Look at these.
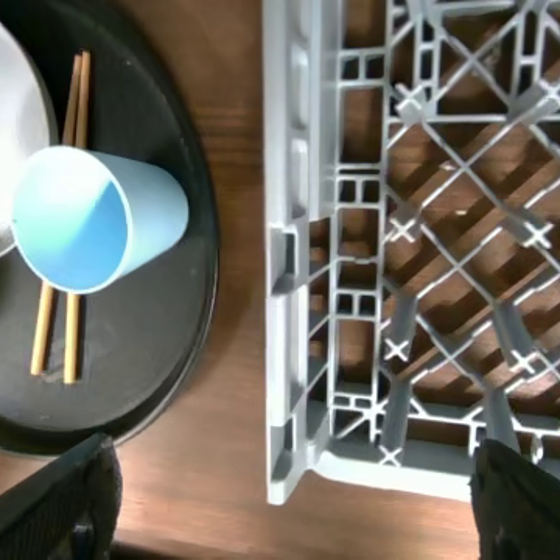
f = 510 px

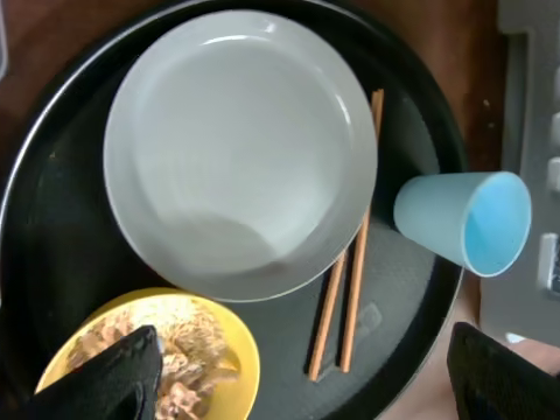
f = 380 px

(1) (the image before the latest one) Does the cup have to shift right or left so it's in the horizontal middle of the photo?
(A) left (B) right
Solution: (B) right
